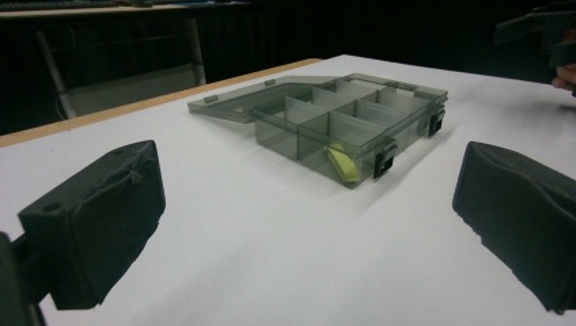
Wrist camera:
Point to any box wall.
(319, 159)
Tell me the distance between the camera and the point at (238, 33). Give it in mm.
2503
